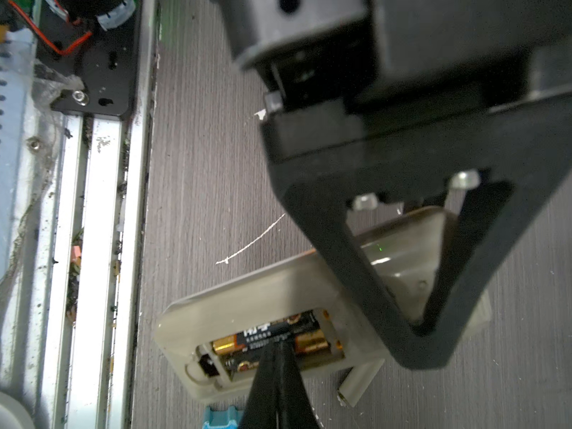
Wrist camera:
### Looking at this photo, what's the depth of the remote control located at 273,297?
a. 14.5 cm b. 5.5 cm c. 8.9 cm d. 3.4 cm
c. 8.9 cm

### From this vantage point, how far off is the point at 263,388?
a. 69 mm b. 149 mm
a. 69 mm

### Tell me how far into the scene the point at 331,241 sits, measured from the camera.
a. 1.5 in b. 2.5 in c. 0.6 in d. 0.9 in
b. 2.5 in

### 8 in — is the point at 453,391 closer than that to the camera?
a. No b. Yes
a. No

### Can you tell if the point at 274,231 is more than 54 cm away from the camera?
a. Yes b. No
b. No

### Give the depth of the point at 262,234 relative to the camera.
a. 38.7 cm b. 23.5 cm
b. 23.5 cm

